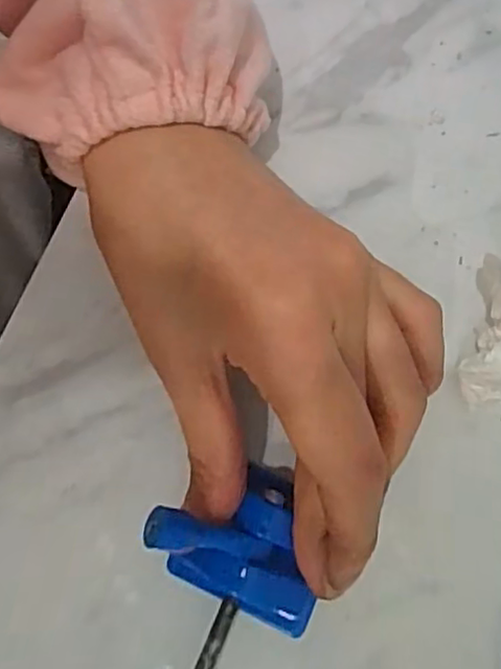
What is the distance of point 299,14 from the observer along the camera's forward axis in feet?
0.762

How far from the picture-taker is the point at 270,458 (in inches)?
8.38

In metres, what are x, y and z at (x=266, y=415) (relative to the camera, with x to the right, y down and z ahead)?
(0.007, 0.023, 0.213)

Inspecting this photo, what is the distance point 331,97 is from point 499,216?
3.15 inches

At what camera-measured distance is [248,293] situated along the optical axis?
15.0cm

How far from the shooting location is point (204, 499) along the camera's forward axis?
194 millimetres

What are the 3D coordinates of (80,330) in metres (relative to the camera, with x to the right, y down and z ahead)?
(-0.056, -0.005, 0.229)

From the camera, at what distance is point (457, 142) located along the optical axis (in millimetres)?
213

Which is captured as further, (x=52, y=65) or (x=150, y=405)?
(x=150, y=405)

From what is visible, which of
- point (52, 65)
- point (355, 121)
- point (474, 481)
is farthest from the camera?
point (355, 121)

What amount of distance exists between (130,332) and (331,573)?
9.9 cm

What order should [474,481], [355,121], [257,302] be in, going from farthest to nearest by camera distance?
[355,121], [474,481], [257,302]

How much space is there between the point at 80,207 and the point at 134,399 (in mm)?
71

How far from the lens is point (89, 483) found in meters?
0.222

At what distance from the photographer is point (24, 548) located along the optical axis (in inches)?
8.71

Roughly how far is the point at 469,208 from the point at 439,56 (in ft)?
0.216

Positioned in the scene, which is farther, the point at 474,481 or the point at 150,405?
the point at 150,405

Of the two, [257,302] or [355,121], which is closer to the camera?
[257,302]

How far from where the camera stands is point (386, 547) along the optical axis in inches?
7.92

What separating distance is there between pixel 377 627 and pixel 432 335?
8.4 centimetres

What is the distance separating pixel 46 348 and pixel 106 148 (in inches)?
3.10

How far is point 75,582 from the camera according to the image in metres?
0.217

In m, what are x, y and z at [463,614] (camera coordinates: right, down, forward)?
(0.064, 0.077, 0.197)
